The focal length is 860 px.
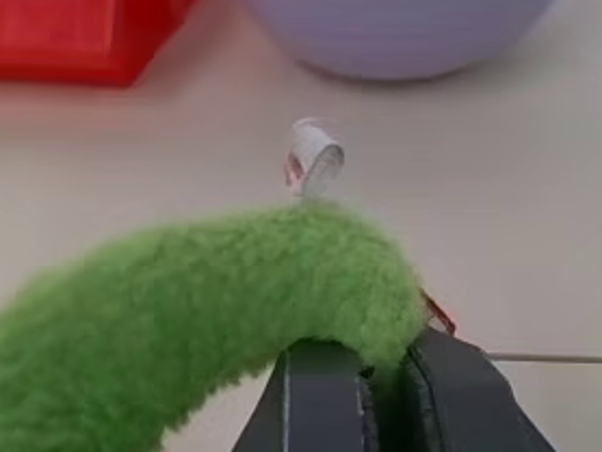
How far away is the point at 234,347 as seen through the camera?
0.093m

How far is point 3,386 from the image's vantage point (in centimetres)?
8.9

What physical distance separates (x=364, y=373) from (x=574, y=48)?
271mm

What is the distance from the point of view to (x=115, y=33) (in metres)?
0.321

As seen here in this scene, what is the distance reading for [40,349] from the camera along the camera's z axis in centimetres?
9.1

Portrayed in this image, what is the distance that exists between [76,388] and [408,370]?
3.6 cm

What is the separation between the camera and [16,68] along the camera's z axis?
33.8 centimetres

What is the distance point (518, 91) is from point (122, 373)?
0.242 m

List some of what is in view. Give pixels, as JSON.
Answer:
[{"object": "green fuzzy ring", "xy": [122, 409]}]

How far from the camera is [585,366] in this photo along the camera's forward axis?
8.27 inches

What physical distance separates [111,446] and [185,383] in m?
0.011

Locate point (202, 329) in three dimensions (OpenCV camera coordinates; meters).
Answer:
(-0.011, 0.012, 0.094)

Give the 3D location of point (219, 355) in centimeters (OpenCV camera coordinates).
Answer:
(-0.9, 1.4, 9.4)

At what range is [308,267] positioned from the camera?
3.53 inches

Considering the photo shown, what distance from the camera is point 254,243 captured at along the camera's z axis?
9.2 centimetres
